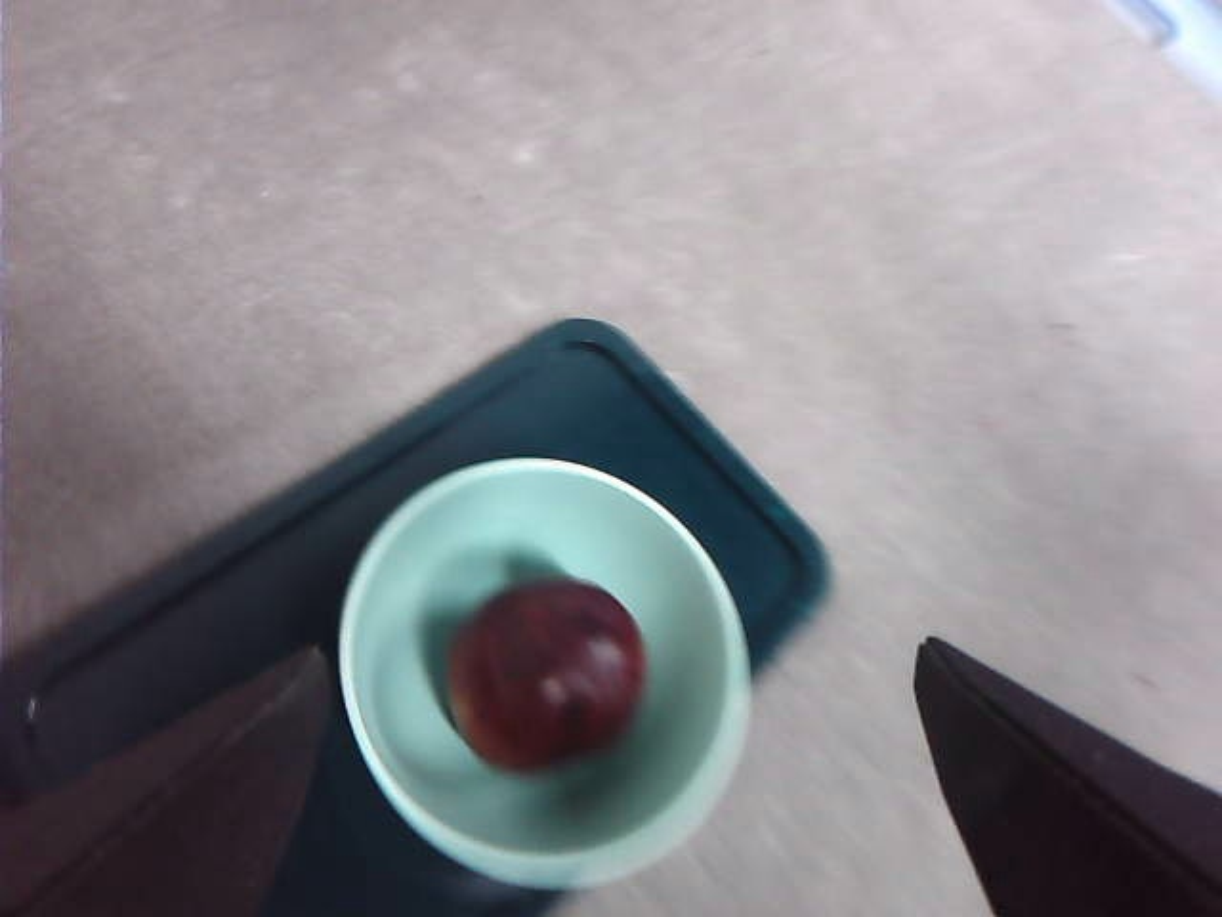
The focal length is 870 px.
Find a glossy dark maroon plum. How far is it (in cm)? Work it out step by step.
Position in the image: (548, 660)
Edges: (450, 703), (641, 640)
Size in the image = √((641 - 450)² + (703 - 640)²) = 201 px
Actual size ≈ 6.3 cm
Distance = focal length × actual size / size in the image = 870 × 6.3 / 201 = 27.3 cm
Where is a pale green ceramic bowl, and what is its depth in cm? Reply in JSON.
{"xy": [489, 526], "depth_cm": 30.0}
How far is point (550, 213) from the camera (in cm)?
41.7
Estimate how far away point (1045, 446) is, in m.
0.45
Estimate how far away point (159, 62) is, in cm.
38.7
